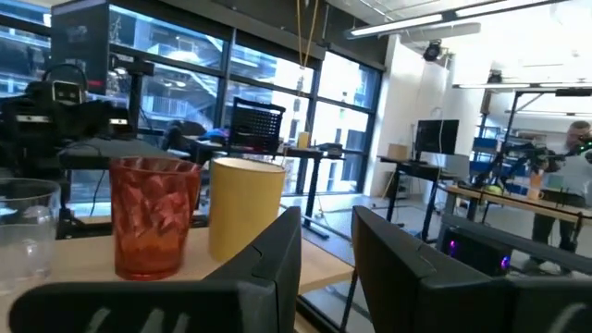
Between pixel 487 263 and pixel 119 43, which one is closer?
pixel 487 263

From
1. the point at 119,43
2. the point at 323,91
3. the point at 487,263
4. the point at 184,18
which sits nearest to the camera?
the point at 487,263

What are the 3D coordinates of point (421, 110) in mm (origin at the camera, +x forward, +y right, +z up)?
(5886, 2342, 1109)

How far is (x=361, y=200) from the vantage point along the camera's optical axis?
550.9 centimetres

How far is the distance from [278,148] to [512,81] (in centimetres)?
450.1

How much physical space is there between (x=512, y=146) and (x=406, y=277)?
11.172 feet

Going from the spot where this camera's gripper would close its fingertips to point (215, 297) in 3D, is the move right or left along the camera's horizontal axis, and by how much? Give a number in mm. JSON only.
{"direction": "left", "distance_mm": 21}

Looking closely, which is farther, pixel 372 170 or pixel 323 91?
pixel 372 170

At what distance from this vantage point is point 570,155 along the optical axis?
271.2 centimetres

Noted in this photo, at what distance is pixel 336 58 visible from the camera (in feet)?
17.663

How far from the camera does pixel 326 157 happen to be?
342.3 cm

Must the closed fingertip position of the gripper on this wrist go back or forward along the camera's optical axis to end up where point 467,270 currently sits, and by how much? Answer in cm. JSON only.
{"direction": "back", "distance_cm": 4.7}

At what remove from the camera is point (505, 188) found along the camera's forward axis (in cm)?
289.9

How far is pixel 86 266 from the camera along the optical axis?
30.2 cm

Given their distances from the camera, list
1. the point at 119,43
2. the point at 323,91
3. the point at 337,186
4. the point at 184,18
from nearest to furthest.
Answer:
the point at 119,43
the point at 184,18
the point at 323,91
the point at 337,186

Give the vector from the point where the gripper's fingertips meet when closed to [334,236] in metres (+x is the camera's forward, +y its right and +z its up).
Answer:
(3.492, 0.376, -0.812)

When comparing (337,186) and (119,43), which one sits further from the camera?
(337,186)

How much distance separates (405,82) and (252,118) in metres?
4.148

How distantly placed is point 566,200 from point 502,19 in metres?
3.419

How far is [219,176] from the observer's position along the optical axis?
1.120 feet

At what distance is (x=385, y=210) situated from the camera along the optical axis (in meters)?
4.907

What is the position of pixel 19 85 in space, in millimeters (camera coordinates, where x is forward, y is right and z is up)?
(2811, -2670, 770)

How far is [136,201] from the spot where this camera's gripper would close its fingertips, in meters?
0.231

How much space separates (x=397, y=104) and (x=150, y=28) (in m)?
4.310

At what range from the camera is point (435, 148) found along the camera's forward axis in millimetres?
3397

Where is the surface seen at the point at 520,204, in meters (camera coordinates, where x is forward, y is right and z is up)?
(2.457, 1.802, -0.313)

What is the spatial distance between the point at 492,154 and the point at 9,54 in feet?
15.832
